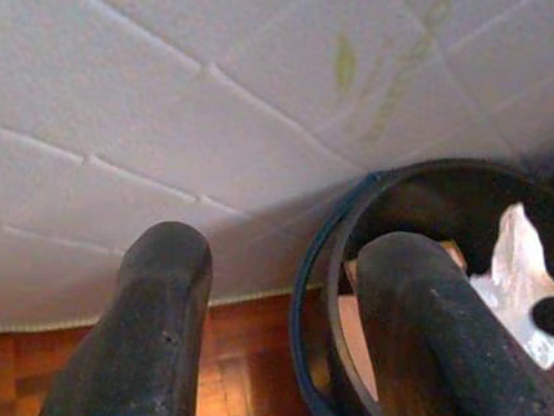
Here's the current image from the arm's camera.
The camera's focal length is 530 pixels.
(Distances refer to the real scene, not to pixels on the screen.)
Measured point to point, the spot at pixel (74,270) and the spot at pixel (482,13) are 40.5 centimetres apart.
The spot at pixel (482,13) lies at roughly 32.2 centimetres from the camera.
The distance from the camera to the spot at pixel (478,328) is 6.9 centimetres.
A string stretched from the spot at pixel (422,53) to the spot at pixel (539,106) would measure 15.5 centimetres.
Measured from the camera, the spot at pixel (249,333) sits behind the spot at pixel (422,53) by 31.3 centimetres.
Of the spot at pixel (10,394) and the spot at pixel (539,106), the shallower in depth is the spot at pixel (539,106).
